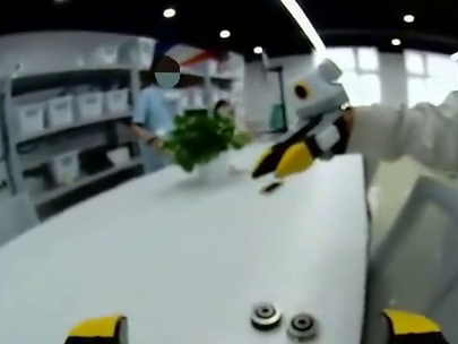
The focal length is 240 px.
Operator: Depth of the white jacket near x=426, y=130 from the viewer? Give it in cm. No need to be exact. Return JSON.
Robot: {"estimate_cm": 30}
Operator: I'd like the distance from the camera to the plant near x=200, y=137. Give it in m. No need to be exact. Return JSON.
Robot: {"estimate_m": 0.89}
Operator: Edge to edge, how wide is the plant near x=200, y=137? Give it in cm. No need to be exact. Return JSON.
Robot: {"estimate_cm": 28}
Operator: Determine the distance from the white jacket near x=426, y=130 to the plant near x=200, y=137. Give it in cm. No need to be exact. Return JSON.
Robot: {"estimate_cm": 77}
